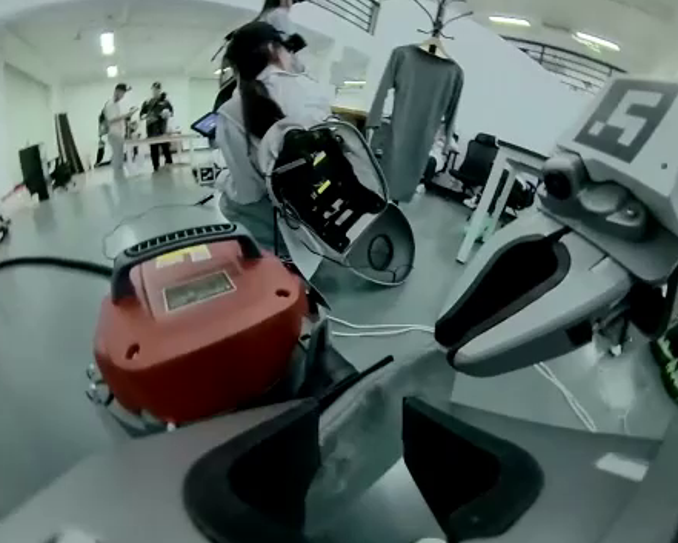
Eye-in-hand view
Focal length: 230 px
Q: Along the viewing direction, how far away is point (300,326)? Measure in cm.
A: About 21 centimetres
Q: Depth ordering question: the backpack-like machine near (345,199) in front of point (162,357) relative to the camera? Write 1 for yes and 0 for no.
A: 0
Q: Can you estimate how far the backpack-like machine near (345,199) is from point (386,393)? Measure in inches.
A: About 31 inches
